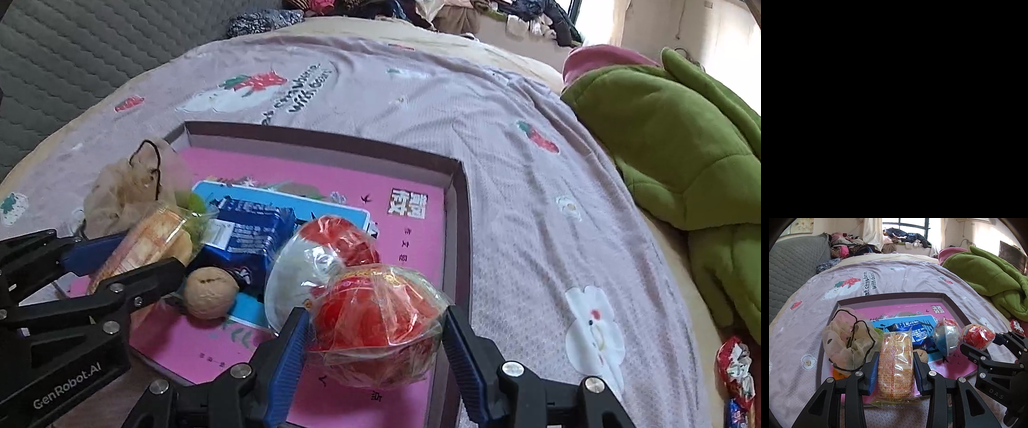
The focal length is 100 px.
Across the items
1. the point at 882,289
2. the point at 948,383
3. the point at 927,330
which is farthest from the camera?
the point at 882,289

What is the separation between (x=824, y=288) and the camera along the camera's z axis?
12.52 inches

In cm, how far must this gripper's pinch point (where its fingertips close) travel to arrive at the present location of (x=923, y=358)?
3.9

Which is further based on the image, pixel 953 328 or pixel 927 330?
pixel 927 330

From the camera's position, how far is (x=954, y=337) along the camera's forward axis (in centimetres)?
13.6

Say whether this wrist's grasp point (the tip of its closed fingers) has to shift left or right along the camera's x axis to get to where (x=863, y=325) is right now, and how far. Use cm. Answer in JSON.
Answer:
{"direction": "left", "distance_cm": 4.6}

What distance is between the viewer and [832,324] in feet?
0.402

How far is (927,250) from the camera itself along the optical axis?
2009 millimetres

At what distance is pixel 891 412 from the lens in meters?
0.099

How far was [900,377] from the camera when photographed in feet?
0.300

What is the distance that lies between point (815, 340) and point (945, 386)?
240 mm

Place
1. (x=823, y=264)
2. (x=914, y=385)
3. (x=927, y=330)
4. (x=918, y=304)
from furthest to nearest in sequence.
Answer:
(x=823, y=264)
(x=918, y=304)
(x=927, y=330)
(x=914, y=385)

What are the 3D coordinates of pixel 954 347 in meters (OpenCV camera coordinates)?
(0.090, 0.028, 0.135)

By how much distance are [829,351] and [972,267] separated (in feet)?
2.376

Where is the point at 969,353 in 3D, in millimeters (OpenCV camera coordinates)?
(100, 34, 109)

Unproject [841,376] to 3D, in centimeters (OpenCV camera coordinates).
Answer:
(-7.2, 6.2, 10.4)

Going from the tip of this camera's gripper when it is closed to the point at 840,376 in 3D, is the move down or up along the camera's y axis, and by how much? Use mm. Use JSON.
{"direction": "down", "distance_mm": 27}

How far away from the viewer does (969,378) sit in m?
0.129

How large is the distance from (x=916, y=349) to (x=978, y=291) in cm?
53.7

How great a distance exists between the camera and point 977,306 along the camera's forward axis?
28.8 cm

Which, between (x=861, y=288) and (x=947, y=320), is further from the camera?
(x=861, y=288)

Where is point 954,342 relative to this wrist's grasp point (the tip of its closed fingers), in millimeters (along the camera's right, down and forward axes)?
(90, -14, 4)

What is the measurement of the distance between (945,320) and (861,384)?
5.85 inches

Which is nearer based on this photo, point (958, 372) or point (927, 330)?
point (958, 372)

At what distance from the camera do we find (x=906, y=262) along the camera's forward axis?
0.554 meters

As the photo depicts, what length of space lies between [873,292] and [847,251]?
1478 millimetres

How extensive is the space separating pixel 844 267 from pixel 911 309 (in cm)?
61.6
